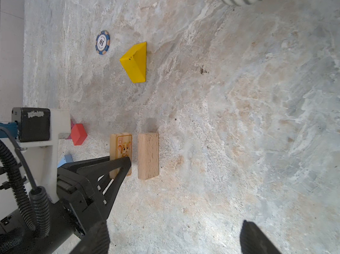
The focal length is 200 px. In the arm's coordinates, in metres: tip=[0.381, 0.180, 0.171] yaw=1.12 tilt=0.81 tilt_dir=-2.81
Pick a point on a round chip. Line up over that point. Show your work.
Round chip: pixel (102, 42)
Going straight down, the gripper lands at: (255, 176)
Offset right in the picture ≈ -0.259 m
Offset up in the picture ≈ 0.205 m
Picture right, in the arm's axes = (cos(yaw), sin(yaw)) = (cos(1.12), sin(1.12)) = (0.436, 0.900)
Picture up, in the arm's axes = (-sin(yaw), cos(yaw)) = (-0.900, 0.436)
Move = offset right × picture right + offset up × picture up = -0.259 × (0.436, 0.900) + 0.205 × (-0.900, 0.436) = (-0.297, -0.144) m
Target = tip + move = (0.381, 0.180) + (-0.297, -0.144) = (0.084, 0.036) m
Length of the move = √((-0.297)² + (-0.144)²) = 0.330 m
Lined up to begin with (within 0.02 m)? 0.330 ≥ 0.02, so no
